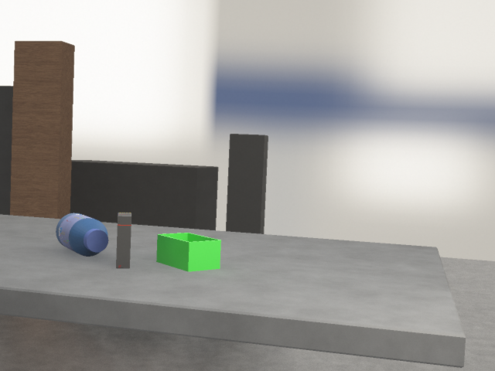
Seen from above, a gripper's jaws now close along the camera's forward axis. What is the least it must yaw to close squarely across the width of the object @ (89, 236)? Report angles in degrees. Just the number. 59
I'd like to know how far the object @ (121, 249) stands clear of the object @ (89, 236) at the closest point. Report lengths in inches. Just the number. 1.0
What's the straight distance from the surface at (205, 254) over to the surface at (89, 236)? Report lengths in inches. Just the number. 6.2
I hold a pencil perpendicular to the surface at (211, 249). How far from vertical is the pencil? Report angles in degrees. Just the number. 90
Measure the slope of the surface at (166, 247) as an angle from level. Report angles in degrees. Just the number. 90
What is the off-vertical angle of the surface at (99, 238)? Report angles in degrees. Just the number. 0
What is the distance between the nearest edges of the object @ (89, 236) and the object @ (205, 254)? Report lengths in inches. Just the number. 2.5
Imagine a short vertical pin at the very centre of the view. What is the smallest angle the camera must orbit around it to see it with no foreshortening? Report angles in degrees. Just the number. 3
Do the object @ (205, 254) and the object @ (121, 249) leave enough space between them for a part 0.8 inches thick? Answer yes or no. yes
